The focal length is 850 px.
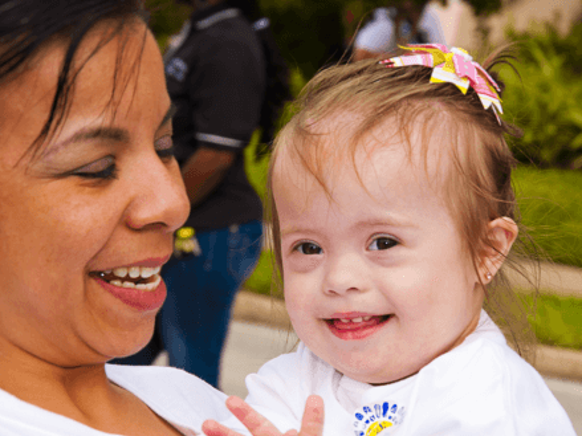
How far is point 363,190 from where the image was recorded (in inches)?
64.7

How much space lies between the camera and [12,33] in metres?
1.20

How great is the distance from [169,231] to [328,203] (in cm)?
40

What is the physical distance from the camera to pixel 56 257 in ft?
4.09

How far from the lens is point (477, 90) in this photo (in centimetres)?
188

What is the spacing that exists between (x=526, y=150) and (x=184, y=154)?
1.82 metres

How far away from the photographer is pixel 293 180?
5.70 feet

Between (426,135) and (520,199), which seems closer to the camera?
(426,135)

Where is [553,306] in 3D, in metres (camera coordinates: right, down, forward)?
(2.12, 0.72, 6.91)

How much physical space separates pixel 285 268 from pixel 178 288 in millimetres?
1725

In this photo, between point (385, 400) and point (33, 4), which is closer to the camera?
point (33, 4)

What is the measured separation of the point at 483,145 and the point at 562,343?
4758 mm

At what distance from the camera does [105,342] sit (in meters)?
1.37

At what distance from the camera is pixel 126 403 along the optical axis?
158cm

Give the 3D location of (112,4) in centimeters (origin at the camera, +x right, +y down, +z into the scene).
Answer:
(-28, -33, 131)

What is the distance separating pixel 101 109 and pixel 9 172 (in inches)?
6.4

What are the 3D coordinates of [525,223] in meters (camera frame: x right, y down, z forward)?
(0.58, 0.01, 2.13)

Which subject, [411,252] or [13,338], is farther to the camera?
[411,252]

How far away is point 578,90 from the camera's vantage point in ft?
43.3

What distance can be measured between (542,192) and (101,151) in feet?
6.52

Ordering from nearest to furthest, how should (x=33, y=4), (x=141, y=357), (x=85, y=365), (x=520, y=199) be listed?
(x=33, y=4), (x=85, y=365), (x=520, y=199), (x=141, y=357)

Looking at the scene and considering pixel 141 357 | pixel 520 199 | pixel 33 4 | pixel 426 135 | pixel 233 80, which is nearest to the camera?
pixel 33 4

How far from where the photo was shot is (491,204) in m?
1.81
